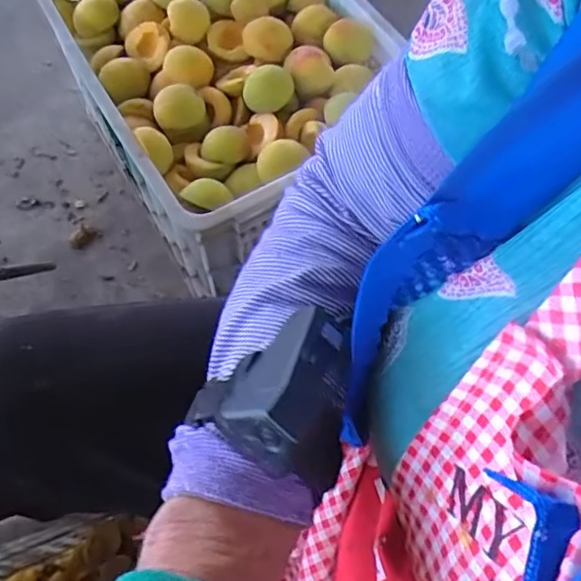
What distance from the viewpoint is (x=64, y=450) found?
343 mm

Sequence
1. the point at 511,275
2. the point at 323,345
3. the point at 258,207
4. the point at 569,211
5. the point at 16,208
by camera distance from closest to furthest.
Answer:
the point at 569,211 → the point at 511,275 → the point at 323,345 → the point at 258,207 → the point at 16,208

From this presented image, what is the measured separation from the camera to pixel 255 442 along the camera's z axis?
8.65 inches

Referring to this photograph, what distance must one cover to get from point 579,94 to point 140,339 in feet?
0.916

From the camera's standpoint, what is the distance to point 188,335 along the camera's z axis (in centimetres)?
38.1

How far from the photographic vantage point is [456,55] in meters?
0.243

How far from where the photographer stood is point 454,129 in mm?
242

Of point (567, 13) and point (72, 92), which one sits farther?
point (72, 92)

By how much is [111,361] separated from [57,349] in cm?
3.2

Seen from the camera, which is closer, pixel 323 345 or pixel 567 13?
pixel 567 13

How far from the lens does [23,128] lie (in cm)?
104.0

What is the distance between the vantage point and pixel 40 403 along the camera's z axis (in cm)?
33.6

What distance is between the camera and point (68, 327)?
0.364 m

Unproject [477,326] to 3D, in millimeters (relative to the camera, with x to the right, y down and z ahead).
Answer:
(72, 13, 238)

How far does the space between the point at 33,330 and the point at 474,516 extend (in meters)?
0.260

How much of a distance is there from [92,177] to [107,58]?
0.831ft

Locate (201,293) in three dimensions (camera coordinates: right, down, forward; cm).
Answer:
(-12.3, 0.4, 83.2)

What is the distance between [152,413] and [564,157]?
0.829 feet

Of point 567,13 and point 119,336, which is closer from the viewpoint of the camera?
point 567,13

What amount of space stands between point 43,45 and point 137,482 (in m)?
1.041

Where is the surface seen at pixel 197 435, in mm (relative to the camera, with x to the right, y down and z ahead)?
(-39, 60, 253)

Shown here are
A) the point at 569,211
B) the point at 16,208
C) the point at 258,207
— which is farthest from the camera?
the point at 16,208

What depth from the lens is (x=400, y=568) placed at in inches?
12.39
